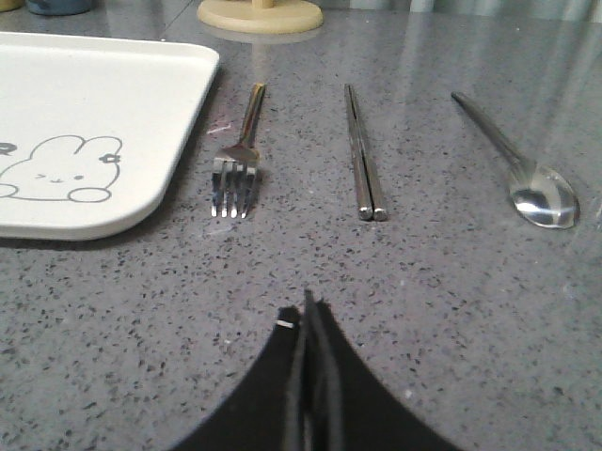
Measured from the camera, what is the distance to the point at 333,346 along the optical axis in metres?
0.091

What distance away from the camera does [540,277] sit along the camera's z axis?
20.6 cm

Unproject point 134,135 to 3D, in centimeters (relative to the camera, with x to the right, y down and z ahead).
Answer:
(-10.2, -4.9, 29.0)

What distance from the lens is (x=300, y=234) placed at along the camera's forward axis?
0.221 meters

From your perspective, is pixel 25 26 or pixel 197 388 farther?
pixel 25 26

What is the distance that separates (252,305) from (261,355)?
0.095m

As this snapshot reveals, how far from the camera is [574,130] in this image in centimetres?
34.0

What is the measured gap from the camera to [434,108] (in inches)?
14.11

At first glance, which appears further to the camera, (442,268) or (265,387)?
(442,268)

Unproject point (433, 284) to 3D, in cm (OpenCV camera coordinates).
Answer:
(5.8, 3.0, 19.9)

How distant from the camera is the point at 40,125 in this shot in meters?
0.293

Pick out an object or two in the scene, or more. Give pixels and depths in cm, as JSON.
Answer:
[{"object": "fork", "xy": [239, 160], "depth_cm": 24.5}, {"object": "spoon", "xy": [522, 169], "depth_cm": 28.2}]

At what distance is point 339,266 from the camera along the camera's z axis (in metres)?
0.204

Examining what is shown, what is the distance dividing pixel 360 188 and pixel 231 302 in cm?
10.2

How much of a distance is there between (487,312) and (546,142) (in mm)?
185

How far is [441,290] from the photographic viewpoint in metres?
0.196

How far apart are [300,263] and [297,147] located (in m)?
0.111

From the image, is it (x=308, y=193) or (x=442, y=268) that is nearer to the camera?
(x=442, y=268)
